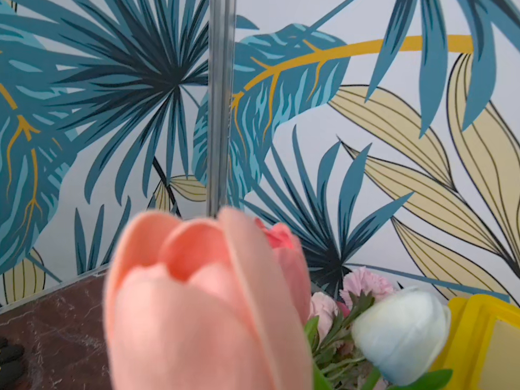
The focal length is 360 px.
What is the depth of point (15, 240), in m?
0.576
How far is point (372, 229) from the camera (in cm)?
53.0
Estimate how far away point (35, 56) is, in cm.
48.1
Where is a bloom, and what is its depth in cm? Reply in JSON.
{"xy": [364, 280], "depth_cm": 42.7}
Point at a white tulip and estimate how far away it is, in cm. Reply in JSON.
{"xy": [399, 334], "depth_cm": 15.8}
